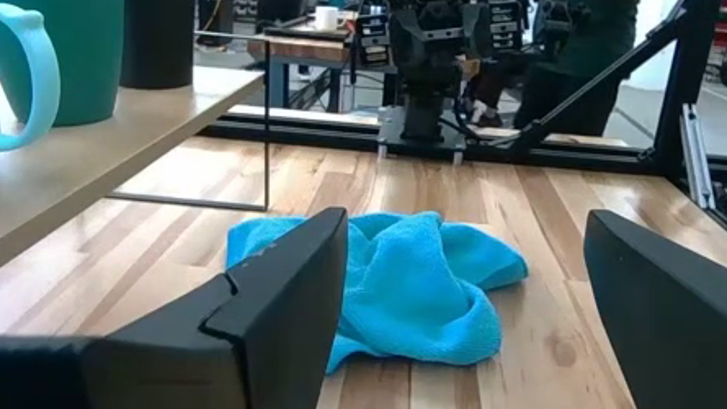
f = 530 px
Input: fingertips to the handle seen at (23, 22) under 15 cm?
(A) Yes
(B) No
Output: (B)
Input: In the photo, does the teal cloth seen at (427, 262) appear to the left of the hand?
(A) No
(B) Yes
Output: (B)
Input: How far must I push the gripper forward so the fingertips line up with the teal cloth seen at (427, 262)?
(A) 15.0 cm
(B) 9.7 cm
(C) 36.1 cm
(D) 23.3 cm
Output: (D)
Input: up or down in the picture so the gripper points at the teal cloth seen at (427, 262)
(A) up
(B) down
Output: (B)
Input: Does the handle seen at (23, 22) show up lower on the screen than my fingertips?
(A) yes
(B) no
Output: (B)
